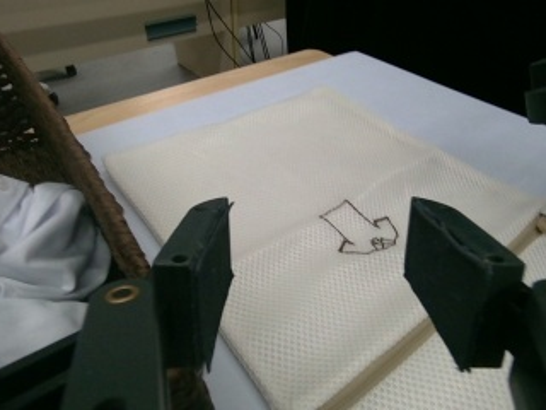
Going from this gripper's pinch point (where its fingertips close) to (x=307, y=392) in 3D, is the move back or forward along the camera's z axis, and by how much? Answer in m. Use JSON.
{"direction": "forward", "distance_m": 0.097}

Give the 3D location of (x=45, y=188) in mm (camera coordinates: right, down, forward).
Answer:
(-145, -10, 238)

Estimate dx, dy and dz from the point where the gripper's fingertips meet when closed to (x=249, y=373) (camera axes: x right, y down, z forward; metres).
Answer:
(-0.026, 0.093, 0.108)

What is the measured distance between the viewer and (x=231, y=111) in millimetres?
459

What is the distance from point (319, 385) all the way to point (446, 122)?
0.363 meters

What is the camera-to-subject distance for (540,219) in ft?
1.014

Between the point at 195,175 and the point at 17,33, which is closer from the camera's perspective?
the point at 195,175

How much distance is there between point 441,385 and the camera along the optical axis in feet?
0.699

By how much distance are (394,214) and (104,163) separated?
0.918ft

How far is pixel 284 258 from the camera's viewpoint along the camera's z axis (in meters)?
0.281

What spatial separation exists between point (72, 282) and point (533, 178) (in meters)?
0.411

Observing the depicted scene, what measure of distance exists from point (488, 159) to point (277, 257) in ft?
0.870

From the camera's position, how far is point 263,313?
9.71 inches

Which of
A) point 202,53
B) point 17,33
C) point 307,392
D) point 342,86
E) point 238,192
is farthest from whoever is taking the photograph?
point 202,53

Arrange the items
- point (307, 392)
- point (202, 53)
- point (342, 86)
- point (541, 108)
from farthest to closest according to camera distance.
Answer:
point (202, 53)
point (342, 86)
point (541, 108)
point (307, 392)

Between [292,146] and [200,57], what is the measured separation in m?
1.604

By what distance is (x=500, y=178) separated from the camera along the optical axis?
0.363 m

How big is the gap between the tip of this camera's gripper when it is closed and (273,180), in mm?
245

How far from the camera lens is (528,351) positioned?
0.204 feet

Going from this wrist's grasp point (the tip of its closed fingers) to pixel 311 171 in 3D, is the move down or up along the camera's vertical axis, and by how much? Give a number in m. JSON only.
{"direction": "up", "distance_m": 0.040}

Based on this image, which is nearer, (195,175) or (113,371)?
(113,371)

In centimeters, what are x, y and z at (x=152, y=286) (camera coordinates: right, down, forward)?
(-2.3, 1.5, 7.0)

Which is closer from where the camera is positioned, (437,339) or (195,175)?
(437,339)

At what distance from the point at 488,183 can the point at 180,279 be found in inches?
14.31

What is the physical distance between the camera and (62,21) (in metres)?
1.219

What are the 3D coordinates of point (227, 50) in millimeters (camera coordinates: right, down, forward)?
(-196, -671, 1609)

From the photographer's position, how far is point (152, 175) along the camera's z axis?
1.162 ft
